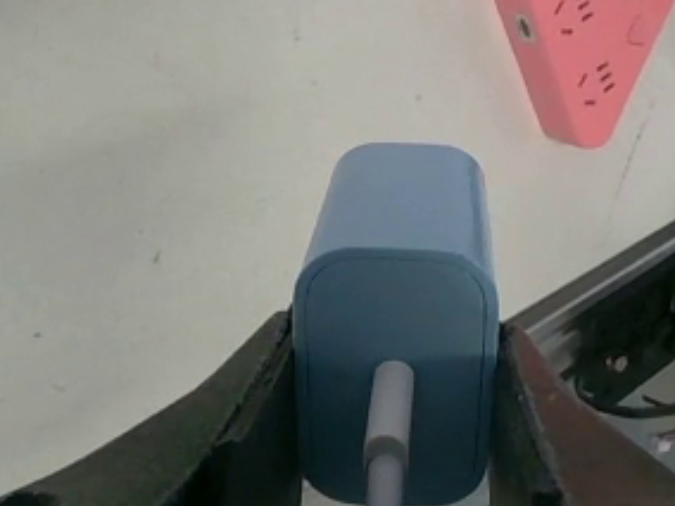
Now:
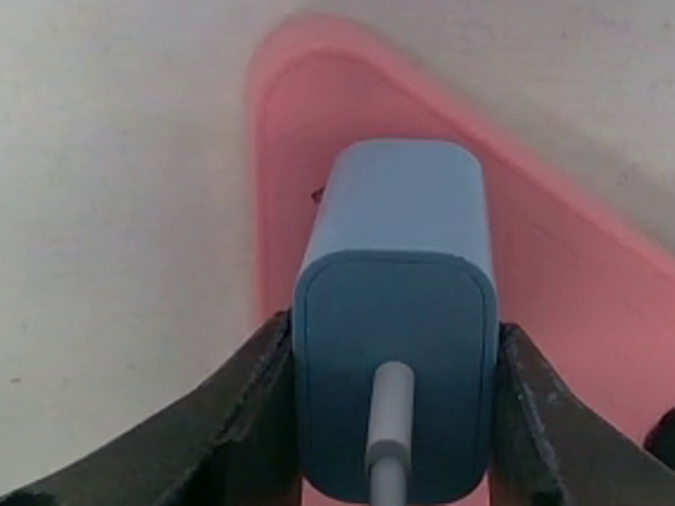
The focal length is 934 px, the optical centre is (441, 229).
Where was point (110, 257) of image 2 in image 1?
[76, 82]
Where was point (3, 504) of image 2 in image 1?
on the gripper
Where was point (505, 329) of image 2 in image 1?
on the gripper
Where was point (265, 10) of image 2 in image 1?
out of view
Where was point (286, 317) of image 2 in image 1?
on the gripper
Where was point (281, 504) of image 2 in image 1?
on the gripper
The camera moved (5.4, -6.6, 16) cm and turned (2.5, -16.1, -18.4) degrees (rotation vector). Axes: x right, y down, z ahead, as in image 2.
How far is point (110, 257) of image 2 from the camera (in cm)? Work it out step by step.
Same point in image 1: (76, 82)
Lens distortion: small
With the camera's turn undone = (76, 82) rotated by (-2.5, 16.1, 18.4) degrees = (406, 70)
Disparity in x = 406 - 110 = 296 px
Pixels from centre = 406 - 441 = -35 px
Depth = (focal length × move right - pixels from centre × move ahead) / disparity = (934 × 5.4 - (-35) × 16) / 296 = (5043.6 - (-560)) / 296 = 5603.6 / 296 = 18.9 cm
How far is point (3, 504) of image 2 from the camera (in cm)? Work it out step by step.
Same point in image 1: it moves with the camera, so can't triangulate
Depth by eye ≈ 7.7 cm
